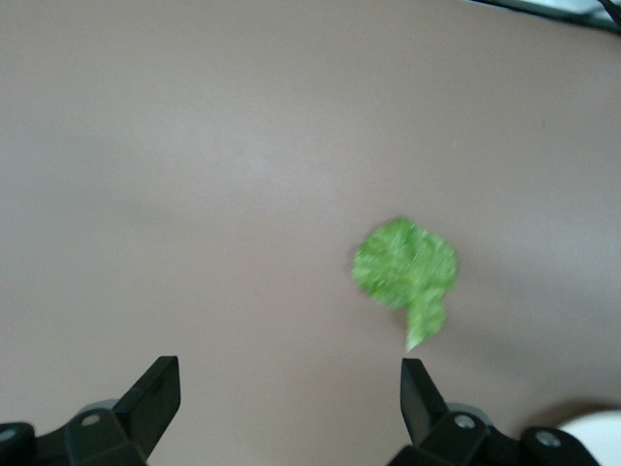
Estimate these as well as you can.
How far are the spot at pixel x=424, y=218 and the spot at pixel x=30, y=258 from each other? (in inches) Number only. 23.0
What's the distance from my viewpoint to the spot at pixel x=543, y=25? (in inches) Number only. 17.6
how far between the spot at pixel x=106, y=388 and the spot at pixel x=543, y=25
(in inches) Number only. 30.5
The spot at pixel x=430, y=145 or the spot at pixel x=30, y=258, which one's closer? spot at pixel x=430, y=145
